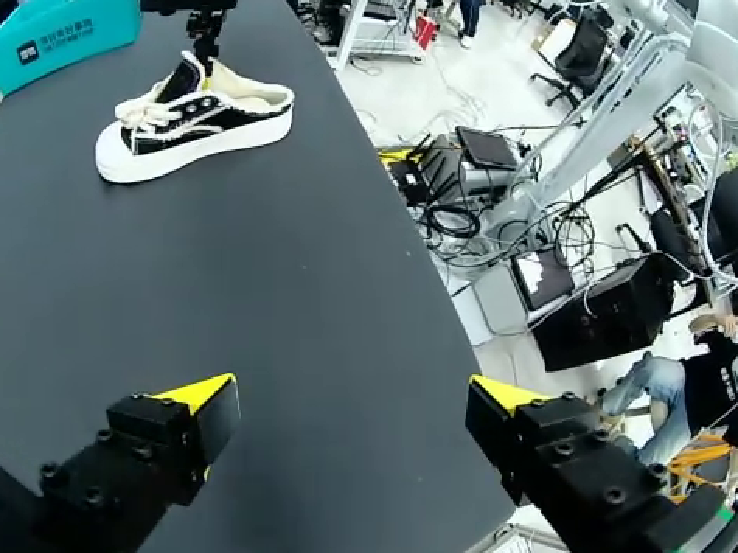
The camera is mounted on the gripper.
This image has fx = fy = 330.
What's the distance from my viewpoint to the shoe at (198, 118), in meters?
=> approximately 0.286 metres
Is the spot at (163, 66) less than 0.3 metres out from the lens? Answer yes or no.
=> no
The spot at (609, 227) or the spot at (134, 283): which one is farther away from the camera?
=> the spot at (609, 227)
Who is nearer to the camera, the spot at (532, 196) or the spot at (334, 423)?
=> the spot at (334, 423)
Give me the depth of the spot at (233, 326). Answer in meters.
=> approximately 0.298 metres
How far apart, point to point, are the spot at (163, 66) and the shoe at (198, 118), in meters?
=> approximately 0.262 metres
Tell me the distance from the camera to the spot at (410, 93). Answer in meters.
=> approximately 1.722 metres
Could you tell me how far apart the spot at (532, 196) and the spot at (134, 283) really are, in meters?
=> approximately 1.154 metres
